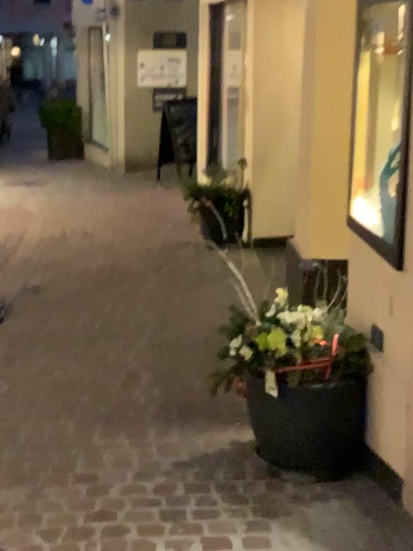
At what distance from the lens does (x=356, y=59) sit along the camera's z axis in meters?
3.51

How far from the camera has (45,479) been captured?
3314 millimetres

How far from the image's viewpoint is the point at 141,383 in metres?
4.44

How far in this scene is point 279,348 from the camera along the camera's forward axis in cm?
324

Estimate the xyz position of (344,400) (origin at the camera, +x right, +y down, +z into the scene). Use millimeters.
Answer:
(477, 435, 3307)

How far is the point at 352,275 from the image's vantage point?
3.64 meters

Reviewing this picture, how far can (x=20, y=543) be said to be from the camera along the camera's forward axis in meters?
2.83

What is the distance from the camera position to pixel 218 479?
10.9ft

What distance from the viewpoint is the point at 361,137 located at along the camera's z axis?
3.61 m

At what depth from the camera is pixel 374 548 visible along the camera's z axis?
9.23ft
